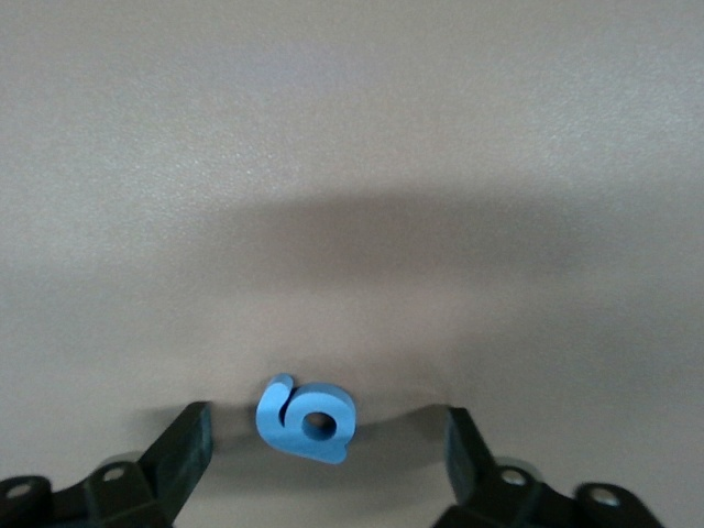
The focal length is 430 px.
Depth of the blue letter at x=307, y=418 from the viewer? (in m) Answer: Somewhere near 0.147 m.
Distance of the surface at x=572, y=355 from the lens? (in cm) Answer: The surface at x=572, y=355 sits about 14.8 cm away.
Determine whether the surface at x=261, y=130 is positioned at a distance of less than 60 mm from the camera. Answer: Nope.
